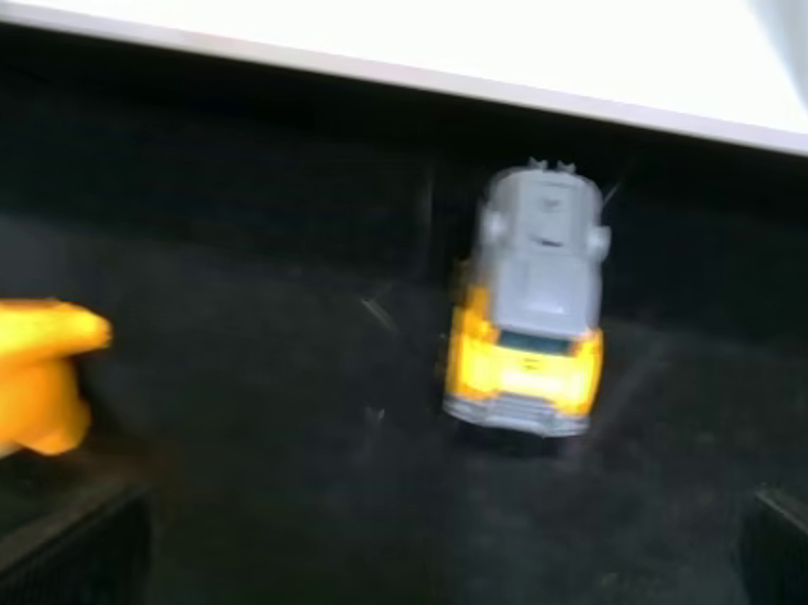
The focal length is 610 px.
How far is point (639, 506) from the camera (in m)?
0.26
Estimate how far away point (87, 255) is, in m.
0.32
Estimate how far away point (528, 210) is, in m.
0.25
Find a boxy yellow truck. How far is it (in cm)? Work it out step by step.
Pixel: (524, 351)
Edge pixels: (516, 429), (548, 171)
Apparent span = sqrt((548 - 516)^2 + (429 - 171)^2) = 260 px
True span: about 10.9 cm
Distance from the camera = focal length * true span / apparent span = 610 * 10.9 / 260 = 25.6 cm
